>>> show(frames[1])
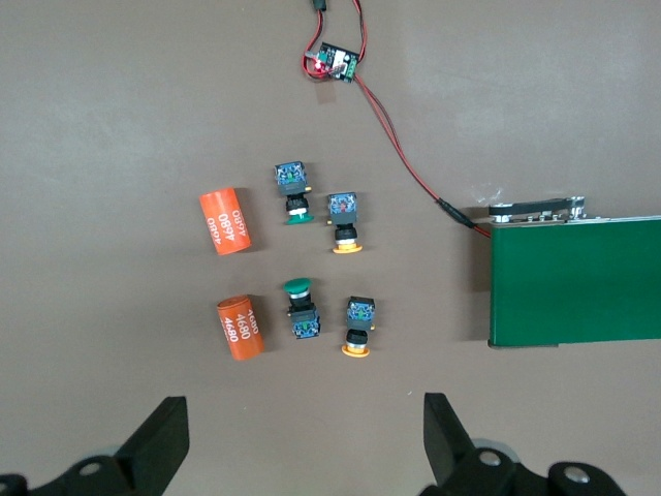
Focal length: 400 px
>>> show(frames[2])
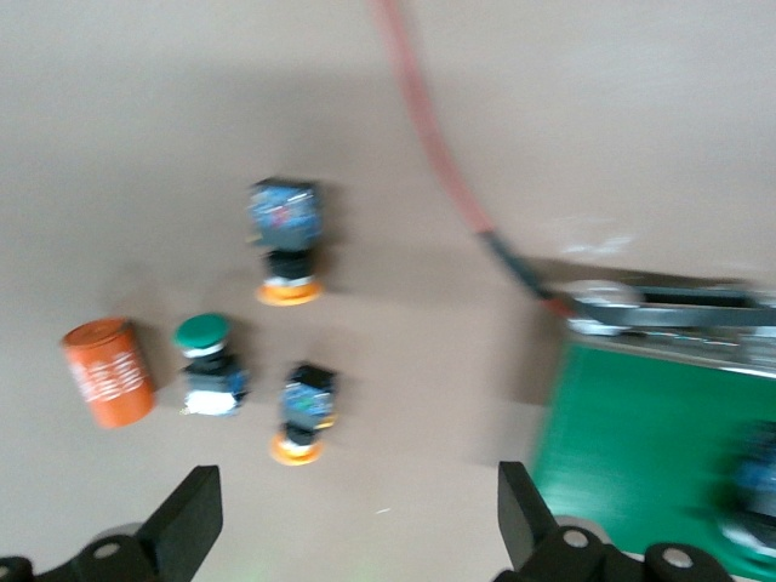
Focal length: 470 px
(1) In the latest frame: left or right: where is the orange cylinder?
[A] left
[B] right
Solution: A
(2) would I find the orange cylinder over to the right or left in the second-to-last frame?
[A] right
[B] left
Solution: B
